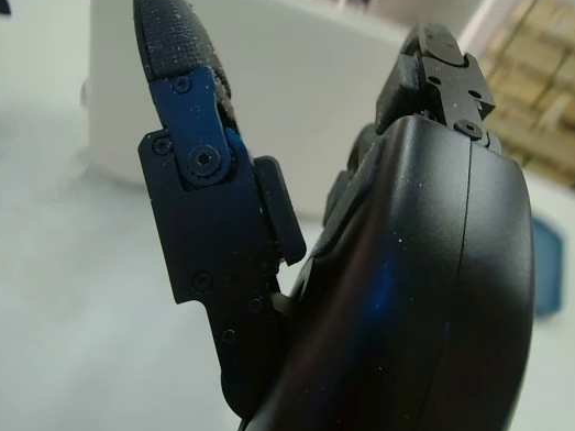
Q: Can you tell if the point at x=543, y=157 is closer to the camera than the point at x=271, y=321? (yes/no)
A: no
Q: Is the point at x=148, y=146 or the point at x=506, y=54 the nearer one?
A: the point at x=148, y=146
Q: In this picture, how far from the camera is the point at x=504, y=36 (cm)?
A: 220.7 cm
